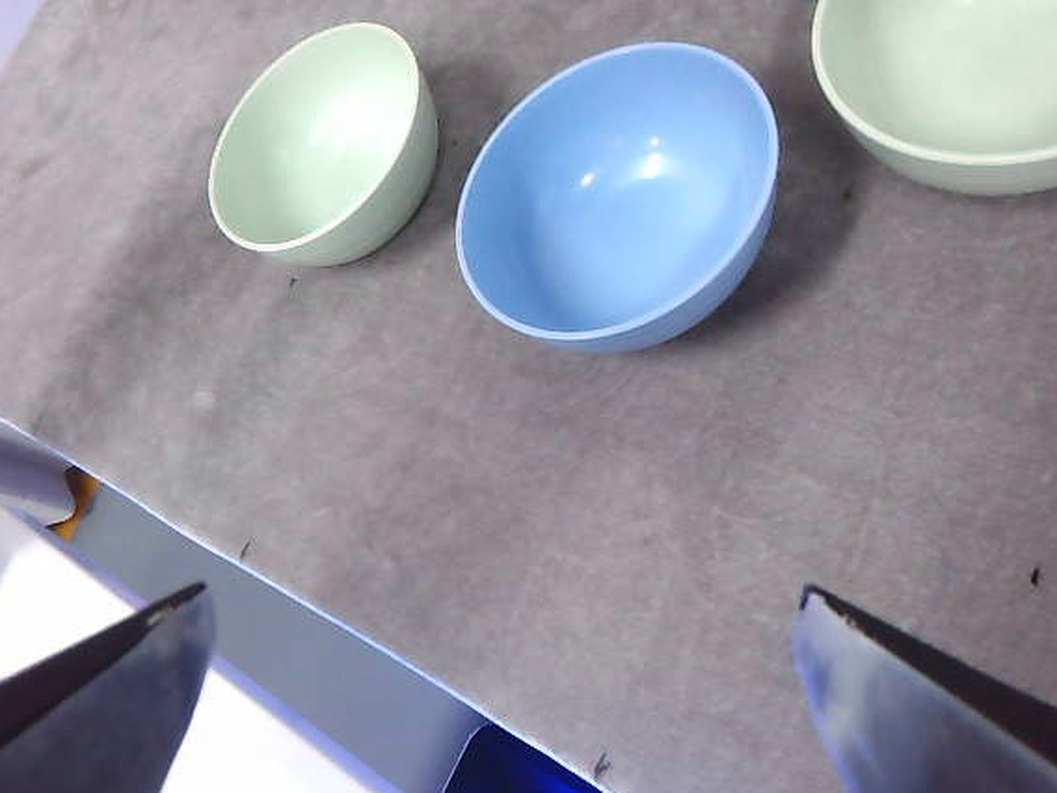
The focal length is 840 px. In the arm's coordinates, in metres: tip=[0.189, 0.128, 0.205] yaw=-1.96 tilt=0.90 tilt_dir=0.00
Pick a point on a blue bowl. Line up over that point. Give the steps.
Blue bowl: pixel (616, 209)
Spot straight below the gripper: (745, 740)
Gap right in the picture: about -0.031 m
Gap up in the picture: about 0.238 m
Picture right, in the arm's axes = (cos(yaw), sin(yaw)) = (cos(-1.96), sin(-1.96)) = (-0.379, -0.925)
Picture up, in the arm's axes = (-sin(yaw), cos(yaw)) = (0.925, -0.379)
Move = gap right * picture right + gap up * picture up = -0.031 * (-0.379, -0.925) + 0.238 * (0.925, -0.379) = (0.232, -0.062) m
Target = tip + move = (0.189, 0.128) + (0.232, -0.062) = (0.421, 0.066) m
Length of the move = sqrt(0.232^2 + (-0.062)^2) = 0.240 m
Lined up before the move (within 0.02 m)? 0.240 >= 0.02, so no
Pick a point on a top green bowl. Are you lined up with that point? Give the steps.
Top green bowl: pixel (964, 94)
Spot straight below the gripper: (745, 740)
Gap right in the picture: about 0.116 m
Gap up in the picture: about 0.238 m
Picture right, in the arm's axes = (cos(yaw), sin(yaw)) = (cos(-1.96), sin(-1.96)) = (-0.379, -0.925)
Picture up, in the arm's axes = (-sin(yaw), cos(yaw)) = (0.925, -0.379)
Move = gap right * picture right + gap up * picture up = 0.116 * (-0.379, -0.925) + 0.238 * (0.925, -0.379) = (0.176, -0.198) m
Target = tip + move = (0.189, 0.128) + (0.176, -0.198) = (0.365, -0.070) m
Length of the move = sqrt(0.176^2 + (-0.198)^2) = 0.265 m
Lined up (within 0.02 m)? 0.265 >= 0.02, so no
